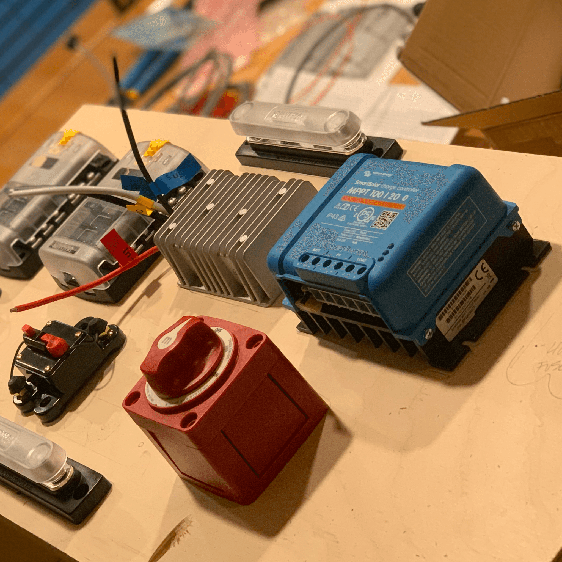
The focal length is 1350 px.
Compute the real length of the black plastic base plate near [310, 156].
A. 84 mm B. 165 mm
A

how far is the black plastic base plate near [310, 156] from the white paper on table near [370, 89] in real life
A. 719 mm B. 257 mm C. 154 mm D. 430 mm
B

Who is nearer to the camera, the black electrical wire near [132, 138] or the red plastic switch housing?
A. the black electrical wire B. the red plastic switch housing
B

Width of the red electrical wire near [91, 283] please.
3 mm

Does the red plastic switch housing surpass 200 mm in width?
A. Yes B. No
B

